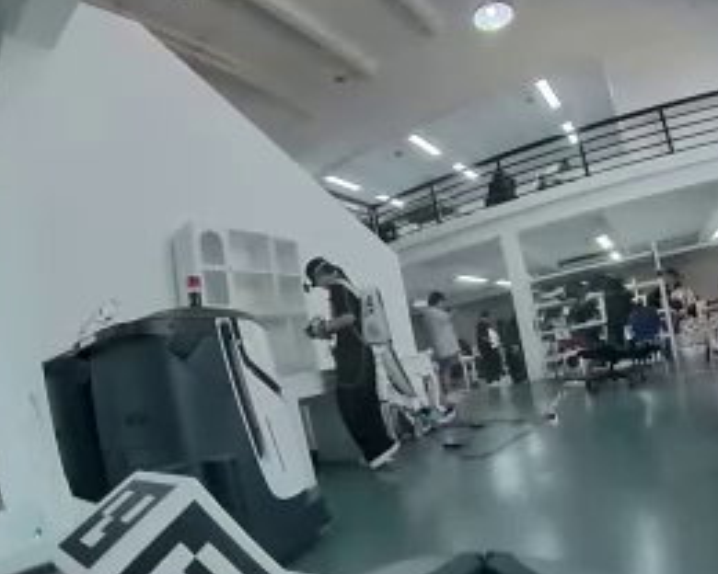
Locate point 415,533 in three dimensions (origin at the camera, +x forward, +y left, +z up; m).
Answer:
(1.541, -0.186, -1.017)

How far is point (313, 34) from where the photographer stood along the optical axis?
6.516 meters

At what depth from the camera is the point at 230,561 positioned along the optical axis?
0.159 m

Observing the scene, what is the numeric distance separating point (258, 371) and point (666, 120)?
6140 mm

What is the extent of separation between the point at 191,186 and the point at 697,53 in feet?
21.496

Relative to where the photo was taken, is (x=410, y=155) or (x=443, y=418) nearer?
(x=443, y=418)

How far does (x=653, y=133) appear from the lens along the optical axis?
4.793 metres

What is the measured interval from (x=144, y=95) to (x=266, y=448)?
9.102 ft

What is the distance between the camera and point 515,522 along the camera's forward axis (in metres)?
1.390

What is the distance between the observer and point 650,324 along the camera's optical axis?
3860 millimetres

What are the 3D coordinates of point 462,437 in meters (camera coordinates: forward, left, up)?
(3.106, -0.785, -1.199)

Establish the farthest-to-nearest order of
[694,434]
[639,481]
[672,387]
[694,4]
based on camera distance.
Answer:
1. [694,4]
2. [672,387]
3. [694,434]
4. [639,481]

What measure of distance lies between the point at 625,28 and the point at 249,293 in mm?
6300

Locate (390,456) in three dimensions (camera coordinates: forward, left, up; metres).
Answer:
(2.972, -0.193, -1.258)

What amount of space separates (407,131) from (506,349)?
3.932 meters

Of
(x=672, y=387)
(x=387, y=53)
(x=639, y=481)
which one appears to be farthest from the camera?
(x=387, y=53)

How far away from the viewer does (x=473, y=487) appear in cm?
192.2

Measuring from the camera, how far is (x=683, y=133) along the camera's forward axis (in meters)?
4.561

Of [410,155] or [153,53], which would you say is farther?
[410,155]

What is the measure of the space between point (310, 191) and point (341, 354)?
198.1 centimetres

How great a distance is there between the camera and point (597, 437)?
2.138m

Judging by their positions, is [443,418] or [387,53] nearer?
[443,418]

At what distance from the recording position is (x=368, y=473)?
268.8 cm
